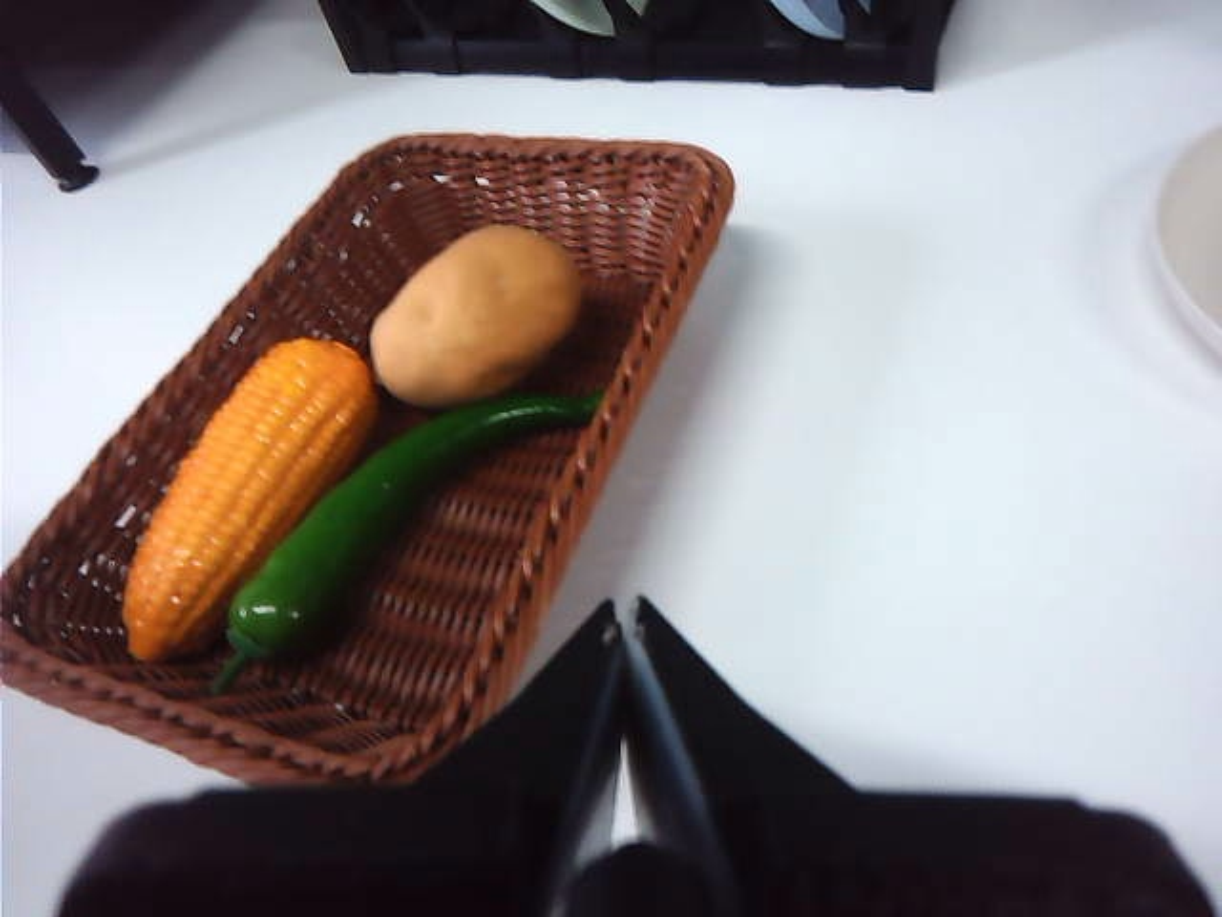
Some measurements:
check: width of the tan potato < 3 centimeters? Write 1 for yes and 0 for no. 0
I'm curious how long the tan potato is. 8.8 centimeters.
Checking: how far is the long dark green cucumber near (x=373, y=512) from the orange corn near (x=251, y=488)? 4.5 centimeters.
